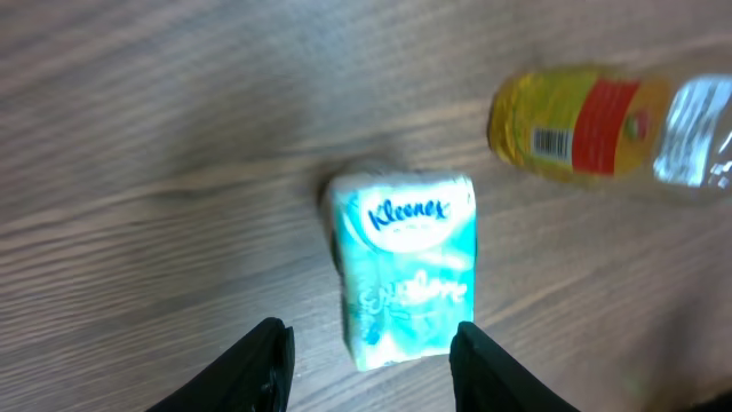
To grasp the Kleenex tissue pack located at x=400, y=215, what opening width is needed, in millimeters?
51 mm
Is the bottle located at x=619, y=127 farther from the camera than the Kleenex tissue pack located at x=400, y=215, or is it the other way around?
The bottle
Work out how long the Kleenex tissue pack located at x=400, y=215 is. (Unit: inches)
2.9 in
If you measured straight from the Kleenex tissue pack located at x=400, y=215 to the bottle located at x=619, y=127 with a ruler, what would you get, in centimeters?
10.2 cm
